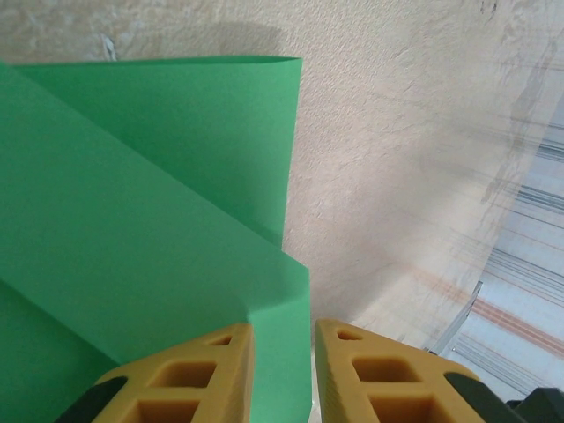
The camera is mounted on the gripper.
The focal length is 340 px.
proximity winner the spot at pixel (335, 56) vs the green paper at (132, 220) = The green paper at (132, 220)
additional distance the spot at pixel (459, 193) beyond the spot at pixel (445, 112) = 8 centimeters
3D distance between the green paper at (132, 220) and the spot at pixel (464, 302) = 59 centimeters
